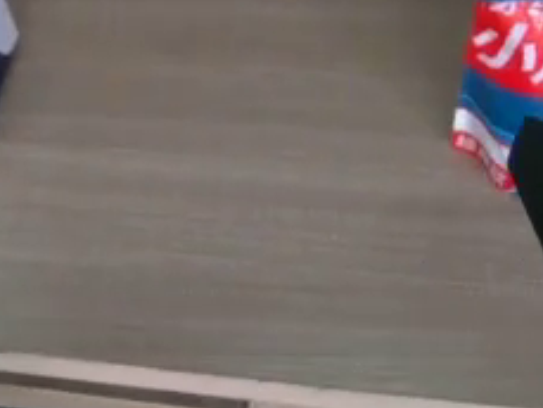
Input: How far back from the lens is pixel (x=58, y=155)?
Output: Its depth is about 0.464 meters.
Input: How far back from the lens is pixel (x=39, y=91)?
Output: Its depth is about 0.492 meters.
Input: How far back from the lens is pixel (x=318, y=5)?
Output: Its depth is about 0.547 meters.
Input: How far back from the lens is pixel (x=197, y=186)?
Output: Its depth is about 0.459 meters.
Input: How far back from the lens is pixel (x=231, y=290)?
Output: Its depth is about 0.423 meters.
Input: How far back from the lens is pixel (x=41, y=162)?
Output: Its depth is about 0.461 meters.
